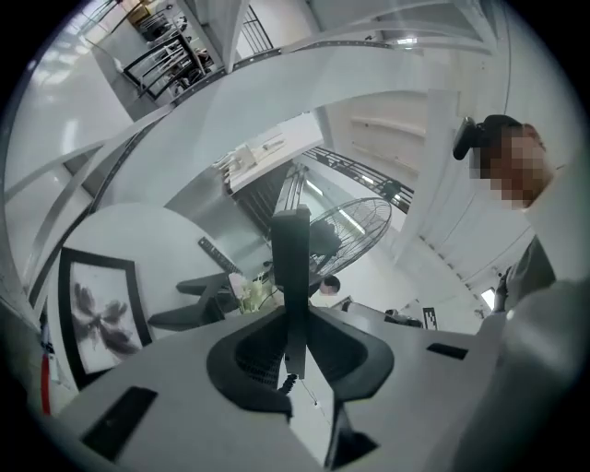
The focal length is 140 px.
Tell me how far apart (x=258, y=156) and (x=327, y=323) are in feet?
10.003

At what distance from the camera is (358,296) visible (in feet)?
9.449

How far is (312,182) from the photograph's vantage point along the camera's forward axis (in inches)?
179.51

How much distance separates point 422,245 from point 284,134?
153.04 inches

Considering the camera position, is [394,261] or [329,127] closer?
[394,261]

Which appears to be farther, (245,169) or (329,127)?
(329,127)

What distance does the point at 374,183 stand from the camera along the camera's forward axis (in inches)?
130.21

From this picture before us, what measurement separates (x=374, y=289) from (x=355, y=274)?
581mm

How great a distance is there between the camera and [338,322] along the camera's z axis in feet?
0.249

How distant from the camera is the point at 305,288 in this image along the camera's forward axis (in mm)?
94

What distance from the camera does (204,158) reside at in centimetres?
39.5

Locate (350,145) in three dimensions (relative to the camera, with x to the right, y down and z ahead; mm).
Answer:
(2392, -3927, 5093)

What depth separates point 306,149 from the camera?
94.04 inches

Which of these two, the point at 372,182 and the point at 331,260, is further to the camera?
the point at 372,182

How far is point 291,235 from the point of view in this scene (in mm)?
88

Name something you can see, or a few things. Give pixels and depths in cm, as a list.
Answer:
- handset [293,268]: 9.3 cm

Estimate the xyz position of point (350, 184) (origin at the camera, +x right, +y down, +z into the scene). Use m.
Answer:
(1.433, -1.335, 3.305)

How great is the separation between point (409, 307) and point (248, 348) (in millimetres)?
4519
